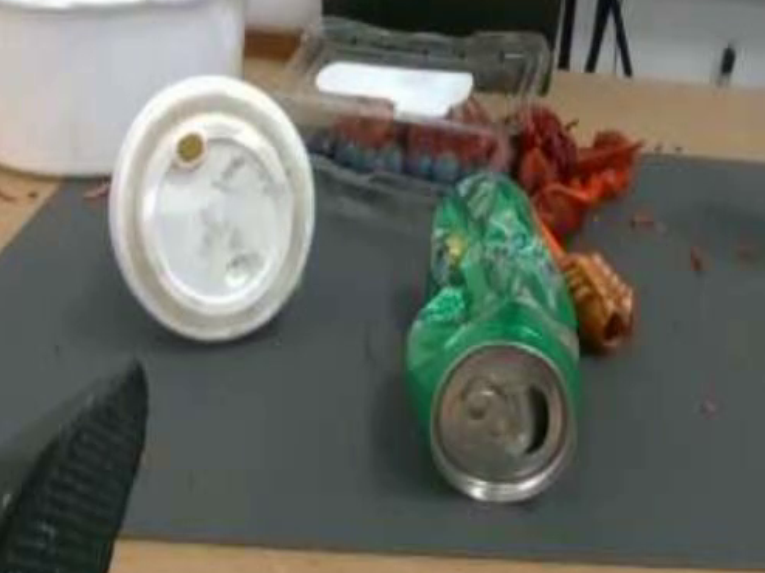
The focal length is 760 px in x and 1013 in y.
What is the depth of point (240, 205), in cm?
33.6
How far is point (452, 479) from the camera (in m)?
0.28
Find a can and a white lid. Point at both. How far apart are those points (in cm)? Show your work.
Can: at (494, 343), depth: about 26.3 cm
White lid: at (209, 192), depth: about 33.2 cm
Gap in the image plane: about 12.5 cm
Depth gap = 33.2 - 26.3 = 6.9 cm
Distance = sqrt(gap in the image plane^2 + depth gap^2) = sqrt(12.5^2 + 6.9^2) = 14.3 cm
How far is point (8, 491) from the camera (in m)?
0.08
